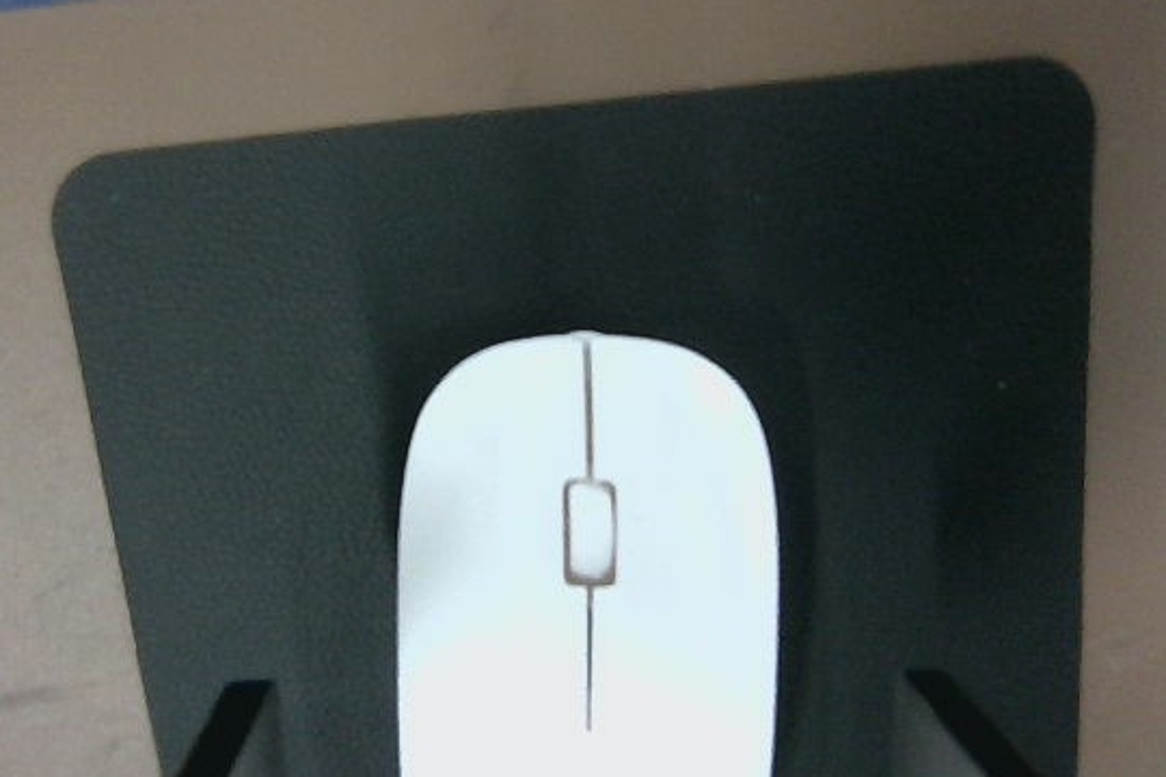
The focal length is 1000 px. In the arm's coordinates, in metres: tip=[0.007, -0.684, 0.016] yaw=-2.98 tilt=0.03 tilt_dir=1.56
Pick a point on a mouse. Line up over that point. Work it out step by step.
Mouse: pixel (590, 562)
Going straight down, the gripper lands at: (579, 698)
Offset right in the image ≈ 0.001 m
Offset up in the image ≈ 0.025 m
Image right, in the arm's axes = (cos(yaw), sin(yaw)) = (cos(-2.98), sin(-2.98)) = (-0.987, -0.161)
Image up, in the arm's axes = (-sin(yaw), cos(yaw)) = (0.161, -0.987)
Move = offset right × image right + offset up × image up = 0.001 × (-0.987, -0.161) + 0.025 × (0.161, -0.987) = (0.003, -0.025) m
New position = tip + move = (0.007, -0.684) + (0.003, -0.025) = (0.010, -0.709) m
Distance to move = √(0.003² + (-0.025)²) = 0.025 m
Lined up before the move (within 0.02 m)? 0.025 ≥ 0.02, so no
